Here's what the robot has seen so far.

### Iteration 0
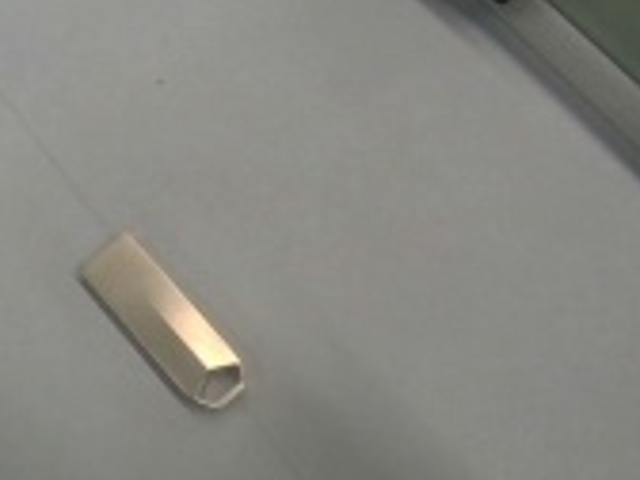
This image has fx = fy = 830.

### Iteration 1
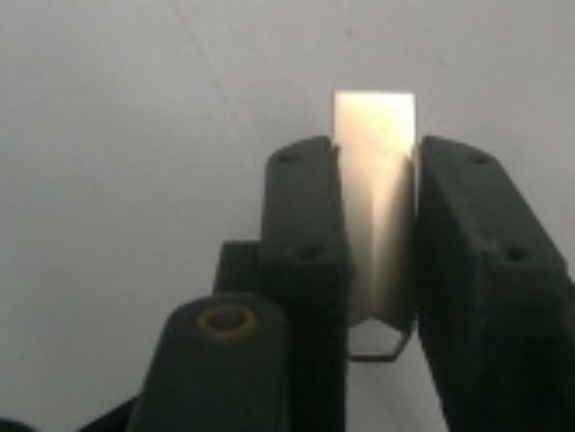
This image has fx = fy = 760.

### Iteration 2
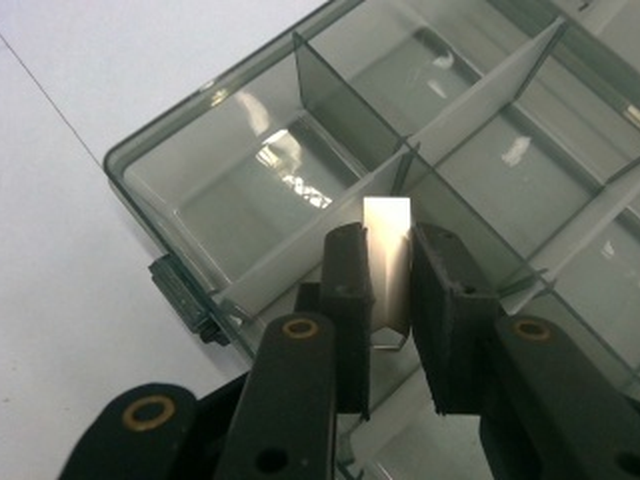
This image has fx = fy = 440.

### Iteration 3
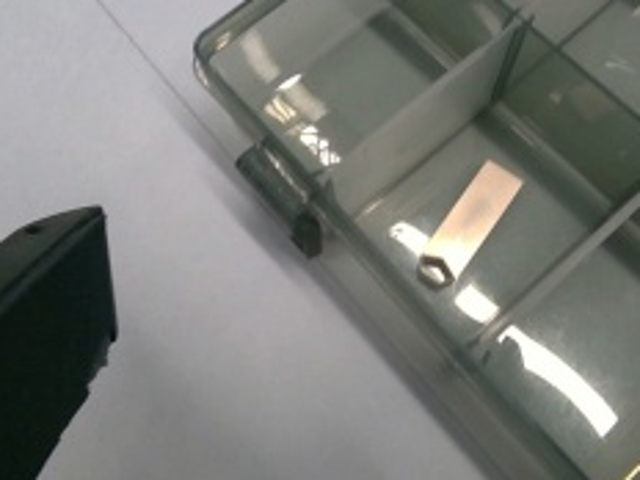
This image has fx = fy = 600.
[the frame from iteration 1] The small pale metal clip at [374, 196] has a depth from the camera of 95 millimeters.
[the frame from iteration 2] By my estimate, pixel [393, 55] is 169 millimeters from the camera.
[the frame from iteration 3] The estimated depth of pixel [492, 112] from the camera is 174 millimeters.
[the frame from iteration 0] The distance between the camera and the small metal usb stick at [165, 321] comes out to 152 millimeters.
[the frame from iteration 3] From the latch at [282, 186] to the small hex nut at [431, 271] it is 50 millimeters.
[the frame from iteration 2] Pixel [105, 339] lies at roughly 145 millimeters from the camera.
